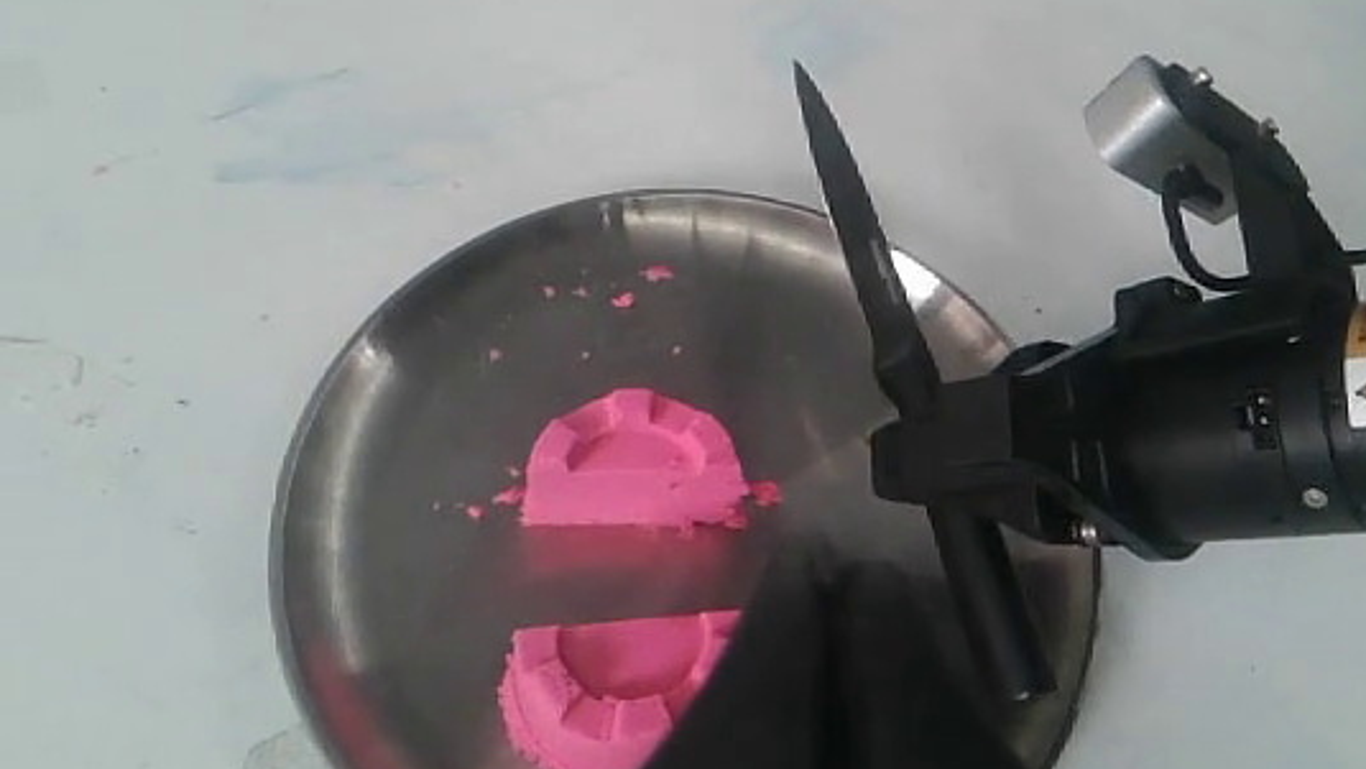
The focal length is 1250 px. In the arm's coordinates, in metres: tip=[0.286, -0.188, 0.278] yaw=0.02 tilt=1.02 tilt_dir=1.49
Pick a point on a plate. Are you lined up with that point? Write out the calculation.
Plate: at (409, 422)
Going straight down, the gripper lands: below the image
Error right in the image ≈ -0.094 m
Error up in the image ≈ 0.179 m
Image right, in the arm's axes = (cos(yaw), sin(yaw)) = (cos(0.02), sin(0.02)) = (1.000, 0.020)
Image up, in the arm's axes = (-sin(yaw), cos(yaw)) = (-0.020, 1.000)
Move = error right · image right + error up · image up = -0.094 · (1.000, 0.020) + 0.179 · (-0.020, 1.000) = (-0.098, 0.177) m
Target = tip + move = (0.286, -0.188) + (-0.098, 0.177) = (0.188, -0.011) m
Distance to move = √((-0.098)² + 0.177²) = 0.202 m
Lined up (within 0.02 m)? 0.202 ≥ 0.02, so no
